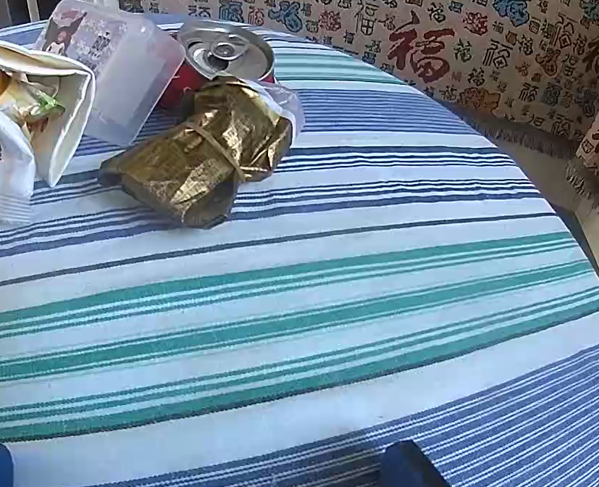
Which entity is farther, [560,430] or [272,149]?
[272,149]

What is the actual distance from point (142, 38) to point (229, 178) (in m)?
0.077

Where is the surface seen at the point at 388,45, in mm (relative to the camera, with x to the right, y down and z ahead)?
(168, -342, 711)

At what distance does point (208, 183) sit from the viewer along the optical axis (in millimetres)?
152

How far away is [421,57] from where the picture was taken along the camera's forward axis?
71.8 centimetres

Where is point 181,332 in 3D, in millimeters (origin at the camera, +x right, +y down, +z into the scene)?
(-34, 26, 125)

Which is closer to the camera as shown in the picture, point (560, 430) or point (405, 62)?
point (560, 430)

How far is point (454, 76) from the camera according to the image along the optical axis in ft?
2.399

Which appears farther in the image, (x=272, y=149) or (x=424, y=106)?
(x=424, y=106)

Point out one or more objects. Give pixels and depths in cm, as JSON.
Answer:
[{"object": "striped table", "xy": [276, 319], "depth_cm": 13.5}]

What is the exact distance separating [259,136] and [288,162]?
2.4 cm

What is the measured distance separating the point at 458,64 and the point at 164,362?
76.6 centimetres

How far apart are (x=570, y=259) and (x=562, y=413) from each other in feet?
0.301

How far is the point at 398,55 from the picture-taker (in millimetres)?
721

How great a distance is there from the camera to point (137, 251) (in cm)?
14.4

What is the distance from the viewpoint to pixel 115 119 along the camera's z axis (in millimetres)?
176

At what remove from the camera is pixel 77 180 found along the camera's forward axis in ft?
0.541

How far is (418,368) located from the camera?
13.3 centimetres
